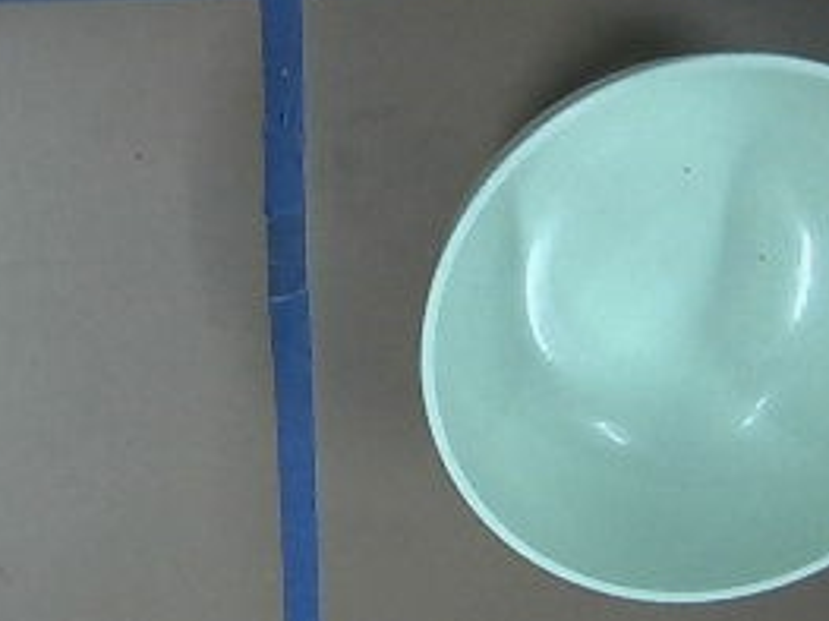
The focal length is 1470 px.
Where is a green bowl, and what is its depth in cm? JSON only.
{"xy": [713, 319], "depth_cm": 38.8}
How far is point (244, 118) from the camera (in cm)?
36.5
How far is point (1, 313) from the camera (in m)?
0.378
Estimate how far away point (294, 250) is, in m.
0.378
